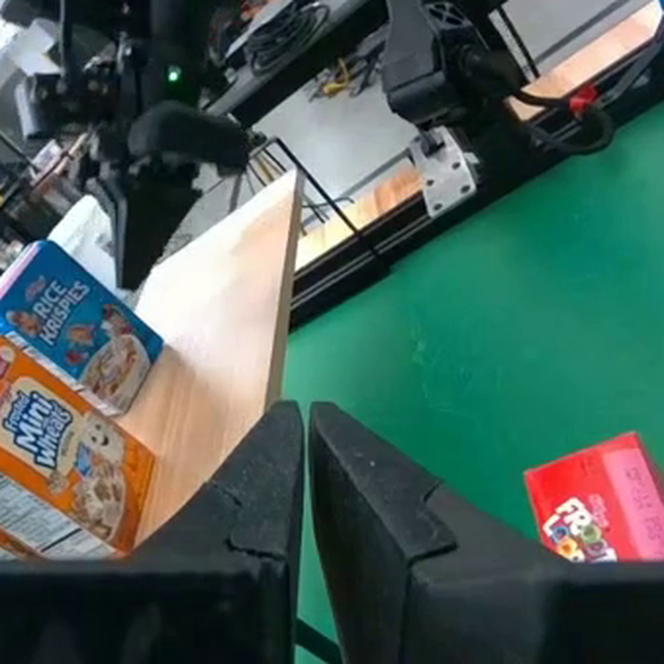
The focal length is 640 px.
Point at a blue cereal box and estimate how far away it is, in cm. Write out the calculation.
Position in the image: (47, 308)
Opposite edges: (0, 276), (147, 372)
Size in pixels = √((147 - 0)² + (372 - 276)²) = 176 px
True size ≈ 12.8 cm
Distance = focal length · true size / size in pixels = 640 · 12.8 / 176 = 46.5 cm
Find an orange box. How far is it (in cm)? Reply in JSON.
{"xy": [16, 449], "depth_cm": 31.2}
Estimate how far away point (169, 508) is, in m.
0.343
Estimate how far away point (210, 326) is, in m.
0.466
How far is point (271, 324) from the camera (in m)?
0.405
